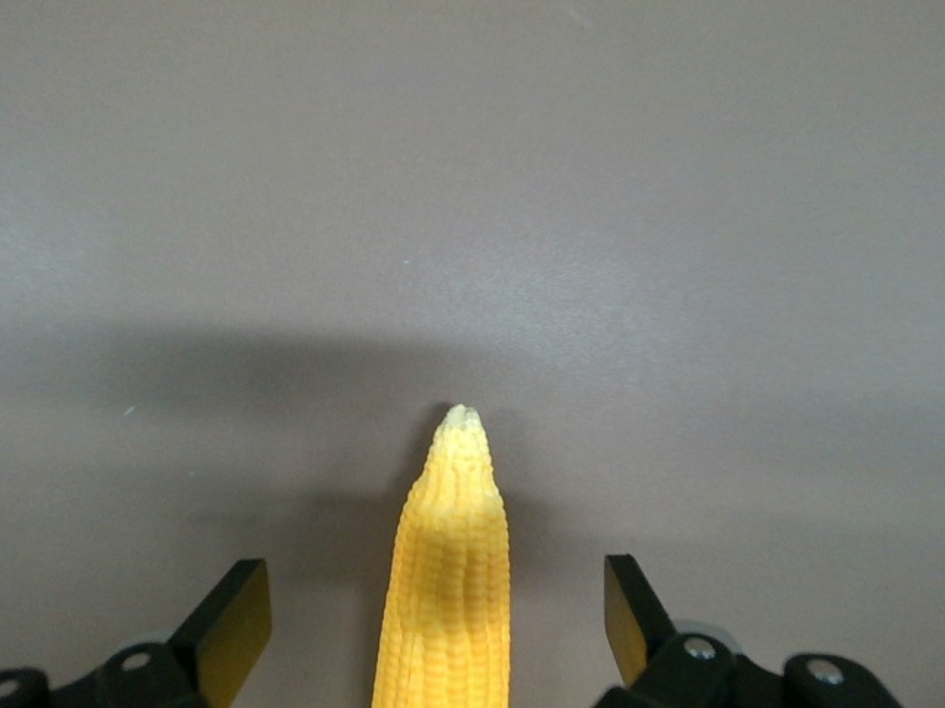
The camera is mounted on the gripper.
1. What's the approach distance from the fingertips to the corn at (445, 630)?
Moving straight along its axis, the tool tip reaches the level of the corn at (445, 630) after 9 millimetres.
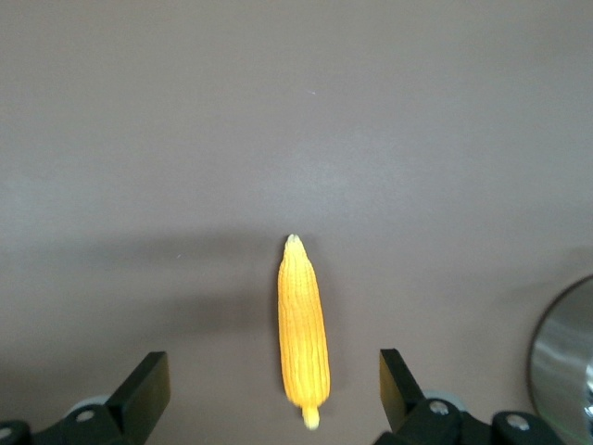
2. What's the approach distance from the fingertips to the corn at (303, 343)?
Moving straight along its axis, the tool tip reaches the level of the corn at (303, 343) after 186 millimetres.
